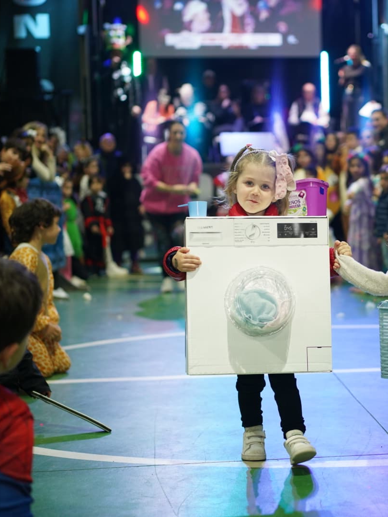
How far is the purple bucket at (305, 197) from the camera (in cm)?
396.3
